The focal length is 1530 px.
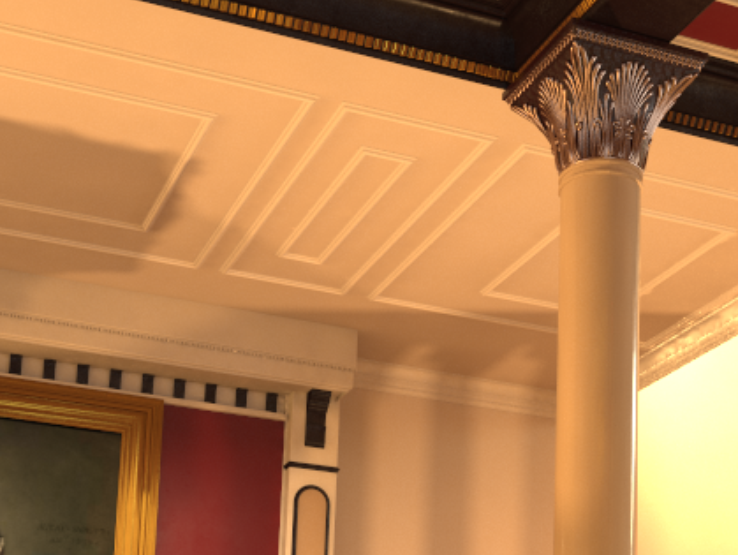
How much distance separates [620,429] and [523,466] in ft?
19.0

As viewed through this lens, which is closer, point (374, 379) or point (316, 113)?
point (316, 113)

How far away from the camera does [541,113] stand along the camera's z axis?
282 inches

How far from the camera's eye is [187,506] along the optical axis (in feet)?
35.4

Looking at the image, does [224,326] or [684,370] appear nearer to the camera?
[224,326]

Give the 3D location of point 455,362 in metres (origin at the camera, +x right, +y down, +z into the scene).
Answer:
(0.64, 0.63, 11.86)

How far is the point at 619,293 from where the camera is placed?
6.65 meters

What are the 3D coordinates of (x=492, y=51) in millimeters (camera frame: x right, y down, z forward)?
(533, -978, 7365)

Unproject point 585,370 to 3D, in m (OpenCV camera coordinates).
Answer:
(0.90, 0.38, 6.52)

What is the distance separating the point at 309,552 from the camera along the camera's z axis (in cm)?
1086

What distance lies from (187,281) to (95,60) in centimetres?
270

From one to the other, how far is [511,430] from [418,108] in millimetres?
4382

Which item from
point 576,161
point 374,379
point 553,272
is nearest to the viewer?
point 576,161

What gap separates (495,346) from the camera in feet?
37.8

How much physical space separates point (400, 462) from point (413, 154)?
3527mm

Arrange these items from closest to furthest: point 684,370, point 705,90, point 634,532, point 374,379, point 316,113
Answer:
point 634,532
point 705,90
point 316,113
point 374,379
point 684,370

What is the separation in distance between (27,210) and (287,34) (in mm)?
3209

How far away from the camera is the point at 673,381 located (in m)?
13.0

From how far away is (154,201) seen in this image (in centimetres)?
953

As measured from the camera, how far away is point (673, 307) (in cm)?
1076

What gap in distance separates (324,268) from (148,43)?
2.72 meters

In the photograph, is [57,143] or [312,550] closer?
[57,143]

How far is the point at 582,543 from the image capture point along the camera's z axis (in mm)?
6235
